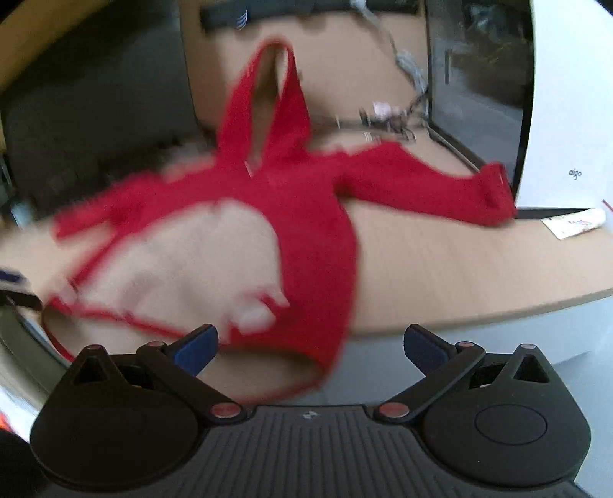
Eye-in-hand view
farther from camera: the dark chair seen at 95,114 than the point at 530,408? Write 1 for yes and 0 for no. 1
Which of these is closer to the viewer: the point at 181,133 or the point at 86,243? the point at 86,243
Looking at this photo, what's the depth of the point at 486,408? 48mm
